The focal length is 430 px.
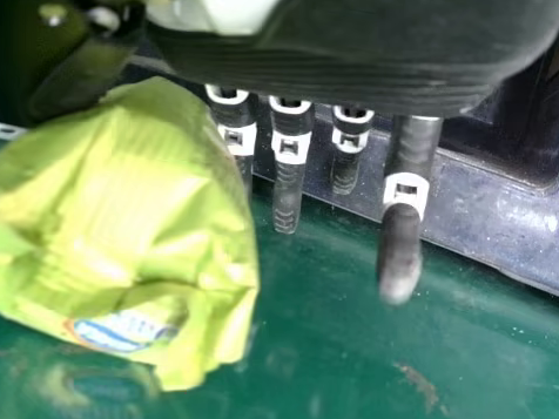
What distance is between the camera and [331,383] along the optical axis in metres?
0.106

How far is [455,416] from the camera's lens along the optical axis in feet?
0.326

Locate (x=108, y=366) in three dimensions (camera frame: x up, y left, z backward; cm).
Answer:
(-3.7, 4.0, -9.2)

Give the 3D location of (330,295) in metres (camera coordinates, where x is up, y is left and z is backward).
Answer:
(-0.031, -0.018, -0.154)

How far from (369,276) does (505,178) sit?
77mm

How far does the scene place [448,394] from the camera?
10.8 cm

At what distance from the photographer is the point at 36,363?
0.278 feet

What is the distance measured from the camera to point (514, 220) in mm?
176

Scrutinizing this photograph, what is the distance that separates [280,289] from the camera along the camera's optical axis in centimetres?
15.0

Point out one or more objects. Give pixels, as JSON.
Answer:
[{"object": "crumpled packet", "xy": [123, 228]}]

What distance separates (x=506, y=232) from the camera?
0.179 metres

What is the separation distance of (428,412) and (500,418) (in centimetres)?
2.3

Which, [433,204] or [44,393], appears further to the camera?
[433,204]

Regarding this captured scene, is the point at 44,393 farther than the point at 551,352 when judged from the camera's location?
No

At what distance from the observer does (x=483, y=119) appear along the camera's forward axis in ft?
1.603

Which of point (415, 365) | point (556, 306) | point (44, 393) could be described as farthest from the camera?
point (556, 306)

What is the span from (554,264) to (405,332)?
8.9 cm

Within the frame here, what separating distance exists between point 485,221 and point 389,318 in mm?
76
